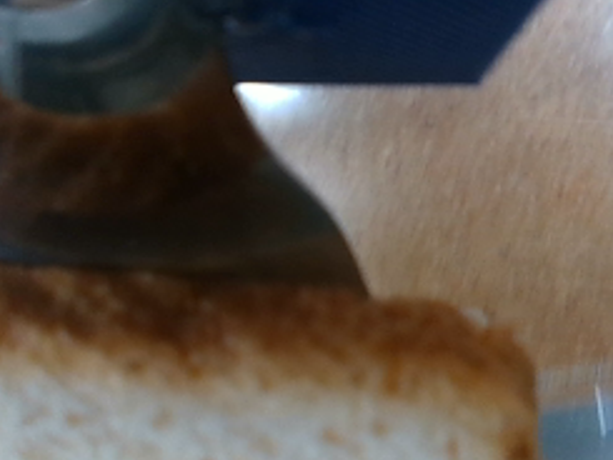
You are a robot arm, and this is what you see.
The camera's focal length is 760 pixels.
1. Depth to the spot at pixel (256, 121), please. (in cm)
23.7 centimetres.
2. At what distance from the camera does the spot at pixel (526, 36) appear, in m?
0.222 metres.
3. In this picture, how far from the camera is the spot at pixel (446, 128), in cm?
22.7 centimetres.
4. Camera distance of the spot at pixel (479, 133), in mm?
225 millimetres.
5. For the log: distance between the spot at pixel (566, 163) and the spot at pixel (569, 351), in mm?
54 millimetres.
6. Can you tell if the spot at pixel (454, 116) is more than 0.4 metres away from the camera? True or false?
False.
